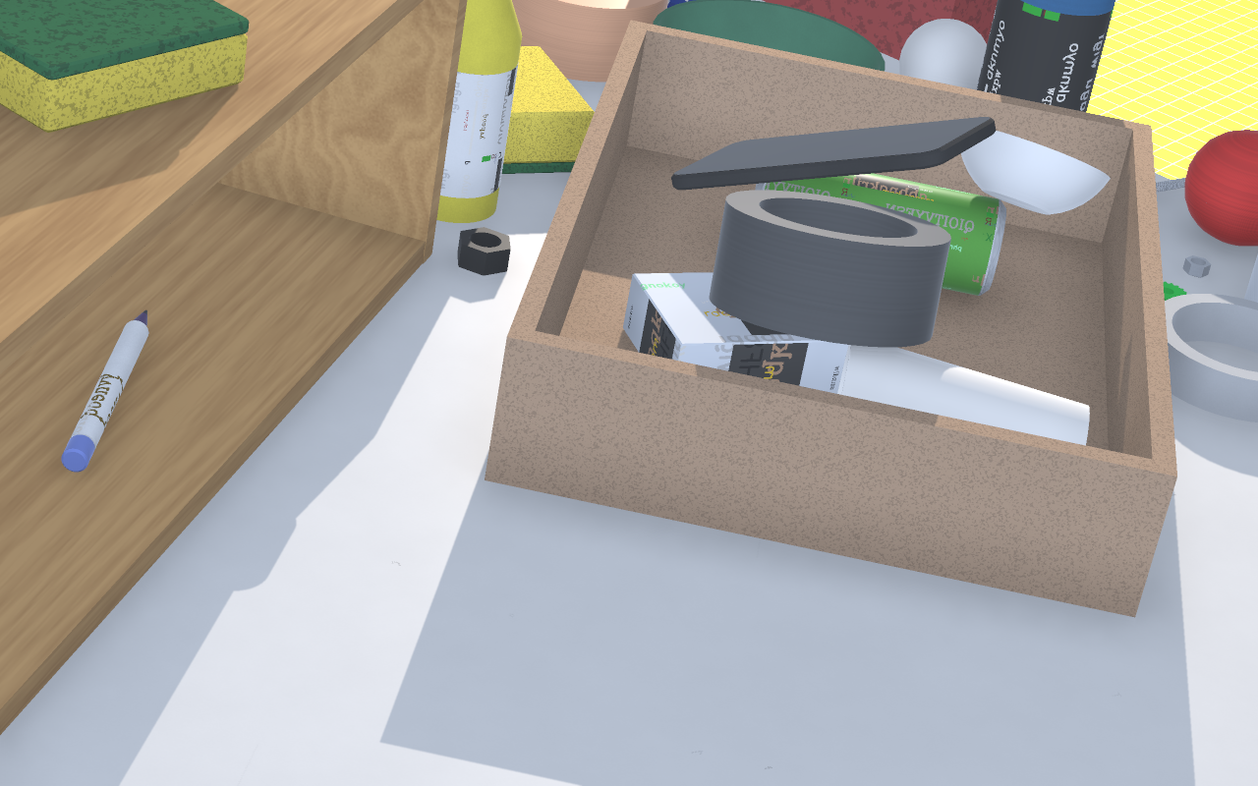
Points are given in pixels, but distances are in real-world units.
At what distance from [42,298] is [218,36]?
19.9cm

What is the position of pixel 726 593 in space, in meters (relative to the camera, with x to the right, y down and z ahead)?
(0.043, 0.088, 1.200)

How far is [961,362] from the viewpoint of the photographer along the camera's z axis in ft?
4.658

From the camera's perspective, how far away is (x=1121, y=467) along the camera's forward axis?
1.202 meters

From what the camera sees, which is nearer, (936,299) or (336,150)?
(936,299)

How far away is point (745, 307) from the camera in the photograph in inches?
50.01

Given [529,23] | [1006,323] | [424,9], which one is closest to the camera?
[424,9]

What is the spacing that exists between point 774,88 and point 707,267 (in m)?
0.146

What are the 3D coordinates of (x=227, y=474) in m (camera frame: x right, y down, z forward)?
(-0.177, 0.036, 1.212)

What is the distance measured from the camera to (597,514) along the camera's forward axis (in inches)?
48.83

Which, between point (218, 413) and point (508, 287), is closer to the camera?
point (218, 413)

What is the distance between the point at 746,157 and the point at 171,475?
393 millimetres

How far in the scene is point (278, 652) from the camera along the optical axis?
1110 millimetres

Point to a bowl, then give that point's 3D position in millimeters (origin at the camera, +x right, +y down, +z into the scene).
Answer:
(1031, 174), at (209, -113, 1425)

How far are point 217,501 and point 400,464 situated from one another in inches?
3.63

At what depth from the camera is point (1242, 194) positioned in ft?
5.150

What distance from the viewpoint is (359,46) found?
1223 mm

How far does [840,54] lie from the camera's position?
1.688 meters
